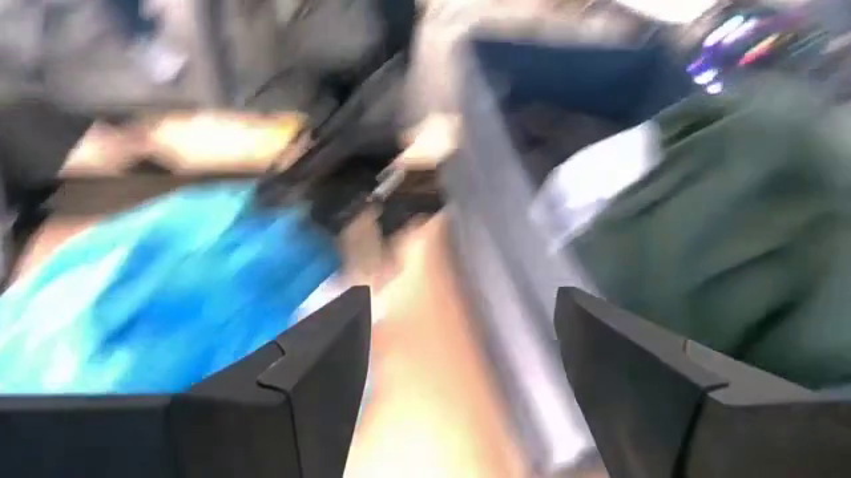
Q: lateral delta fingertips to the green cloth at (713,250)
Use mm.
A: Right 145 millimeters
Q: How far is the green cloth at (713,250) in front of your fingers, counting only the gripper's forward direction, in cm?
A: ~12.0 centimeters
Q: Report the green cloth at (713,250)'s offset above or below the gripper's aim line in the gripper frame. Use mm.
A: Down 31 millimeters
